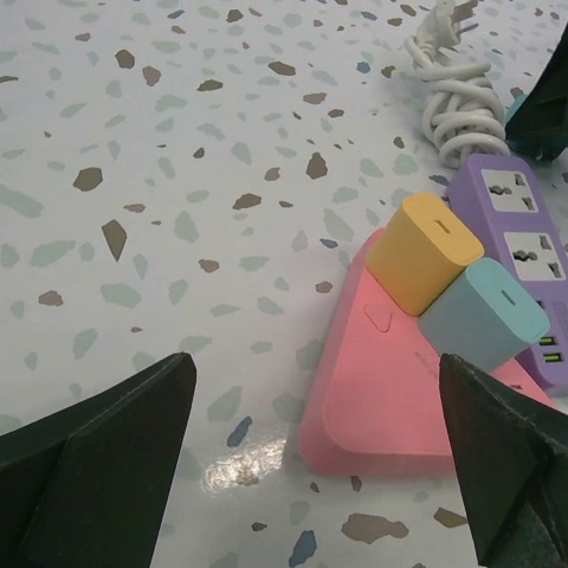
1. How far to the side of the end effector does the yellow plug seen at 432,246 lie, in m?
Measured sideways from the fingers, the position of the yellow plug seen at 432,246 is 0.048 m right.
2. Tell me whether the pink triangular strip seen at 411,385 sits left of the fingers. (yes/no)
no
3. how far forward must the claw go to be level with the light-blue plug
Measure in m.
The gripper's remaining advance to be level with the light-blue plug is 0.041 m.
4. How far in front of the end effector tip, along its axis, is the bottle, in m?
I can't answer that: there isn't a bottle in the photo.
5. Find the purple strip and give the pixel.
530,266
